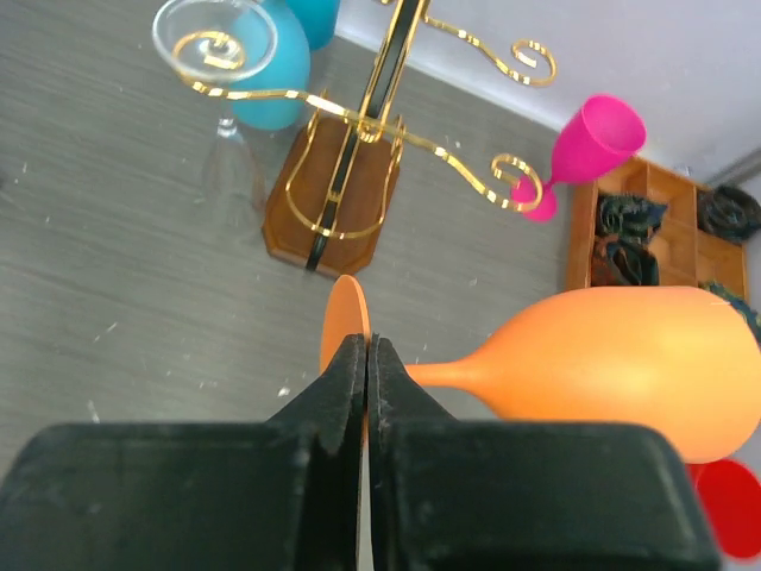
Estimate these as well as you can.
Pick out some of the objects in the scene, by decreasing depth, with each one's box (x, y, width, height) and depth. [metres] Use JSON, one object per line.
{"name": "wooden compartment box", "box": [566, 158, 182, 142], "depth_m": 0.660}
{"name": "pink wine glass", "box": [511, 94, 136, 128], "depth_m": 0.554}
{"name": "clear wine glass", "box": [152, 0, 126, 226], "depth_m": 0.276}

